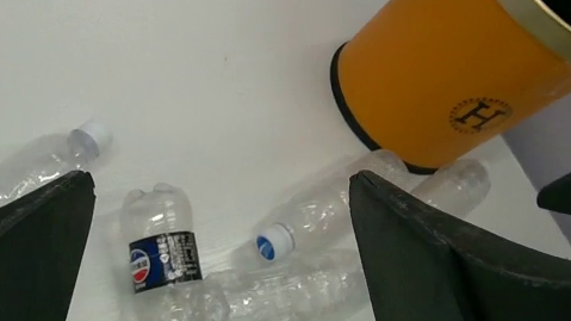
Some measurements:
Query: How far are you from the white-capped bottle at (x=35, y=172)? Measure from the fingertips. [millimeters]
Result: 316 mm
